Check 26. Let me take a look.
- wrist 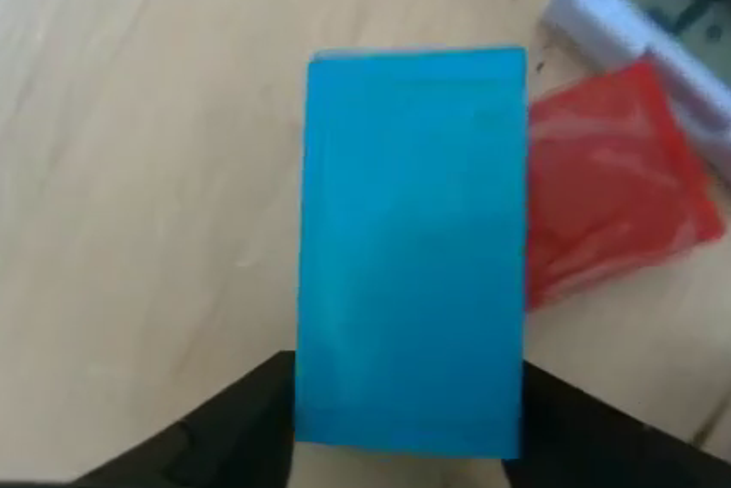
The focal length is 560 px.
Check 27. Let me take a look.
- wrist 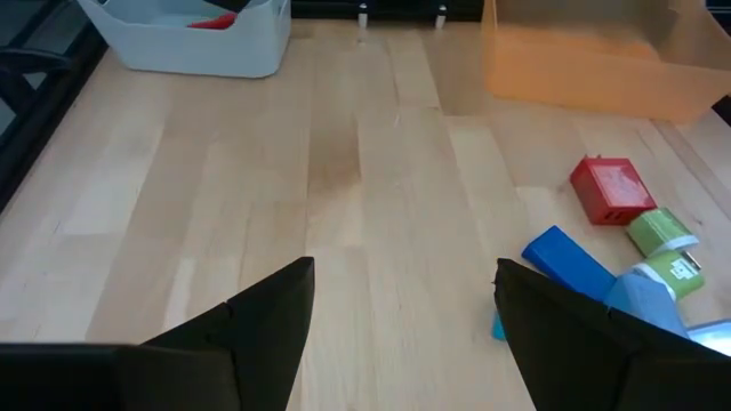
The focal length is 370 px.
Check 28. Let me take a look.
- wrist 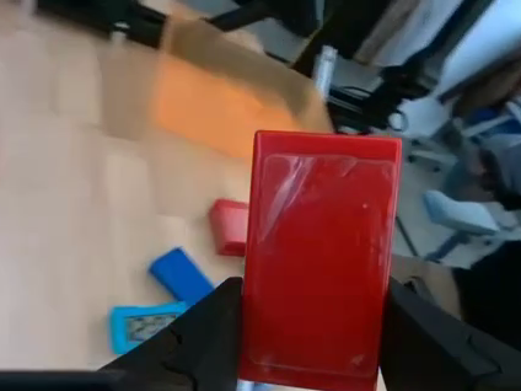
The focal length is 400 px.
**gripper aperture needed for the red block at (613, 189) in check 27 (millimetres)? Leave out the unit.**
53

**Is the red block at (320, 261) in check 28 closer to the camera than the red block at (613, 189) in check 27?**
Yes

